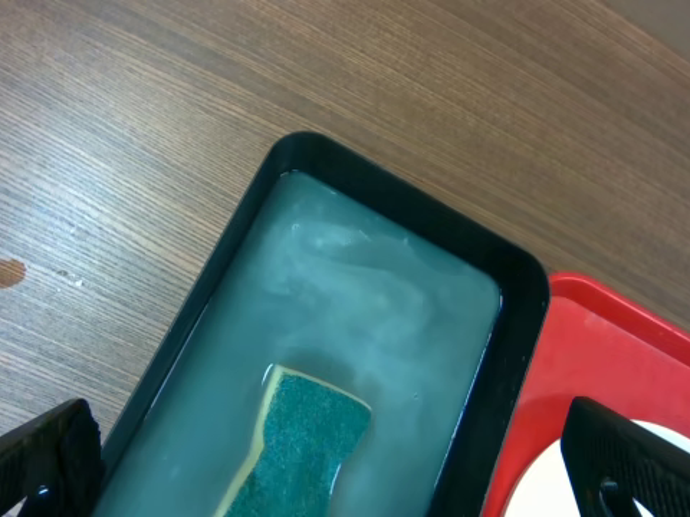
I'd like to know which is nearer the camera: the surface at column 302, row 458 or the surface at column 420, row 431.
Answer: the surface at column 302, row 458
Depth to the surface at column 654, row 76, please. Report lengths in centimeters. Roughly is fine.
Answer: 41 centimetres
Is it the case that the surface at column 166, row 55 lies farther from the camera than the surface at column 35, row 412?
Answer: yep
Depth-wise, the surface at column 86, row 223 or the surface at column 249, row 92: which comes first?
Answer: the surface at column 86, row 223
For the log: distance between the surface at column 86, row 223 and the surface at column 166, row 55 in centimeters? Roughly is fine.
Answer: 12 centimetres
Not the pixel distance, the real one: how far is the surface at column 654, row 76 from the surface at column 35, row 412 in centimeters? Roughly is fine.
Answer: 52 centimetres
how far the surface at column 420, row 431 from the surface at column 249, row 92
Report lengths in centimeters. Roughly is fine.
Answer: 24 centimetres
